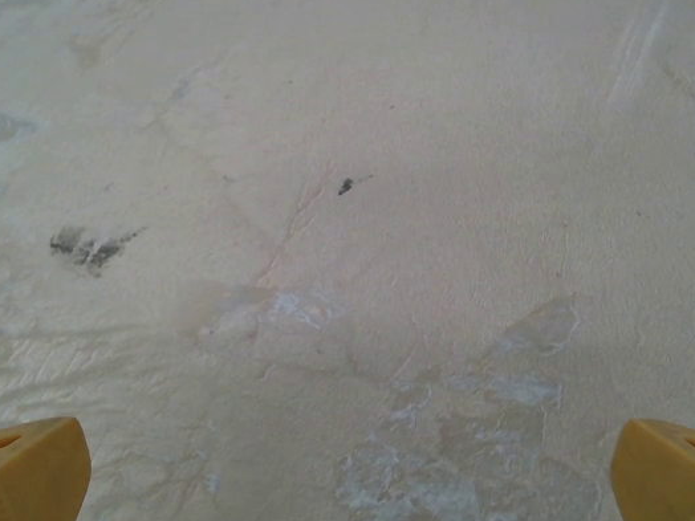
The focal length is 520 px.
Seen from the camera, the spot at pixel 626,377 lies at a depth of 6.0 inches.
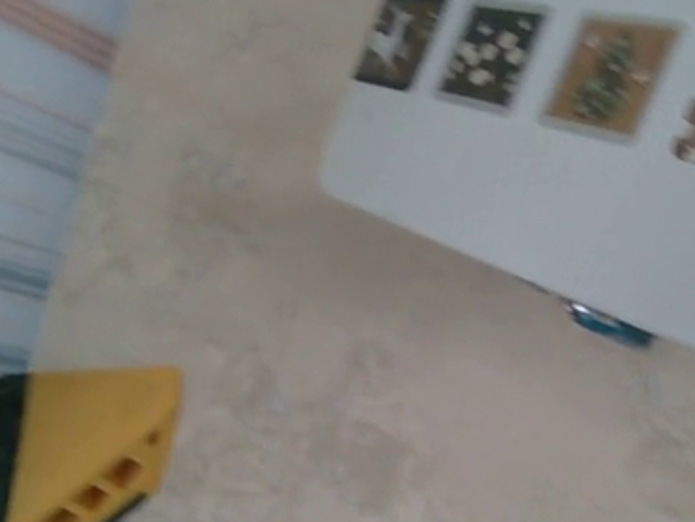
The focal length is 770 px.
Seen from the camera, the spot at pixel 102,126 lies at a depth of 27.5 inches.
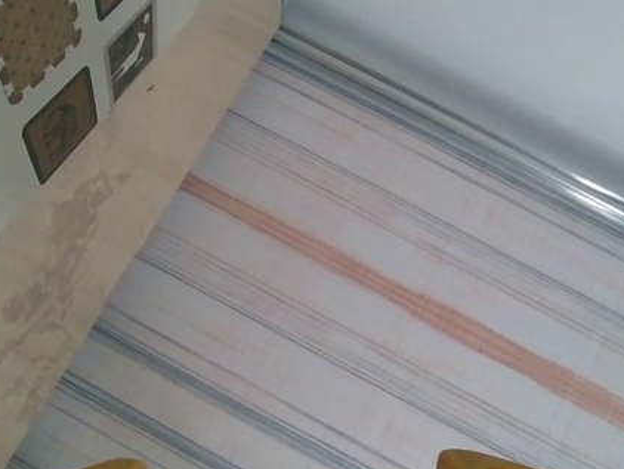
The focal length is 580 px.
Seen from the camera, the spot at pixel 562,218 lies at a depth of 32.4 inches.
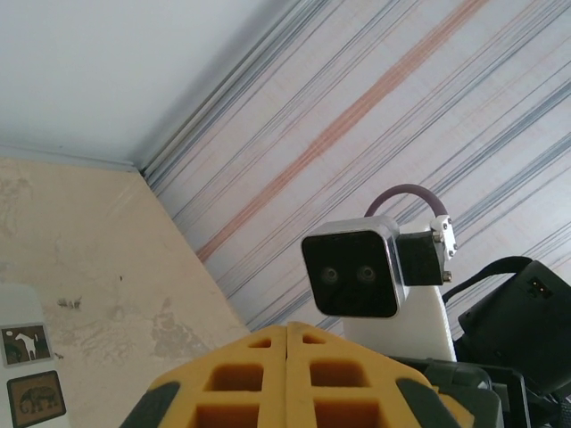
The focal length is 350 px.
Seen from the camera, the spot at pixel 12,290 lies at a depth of 12.7 inches.
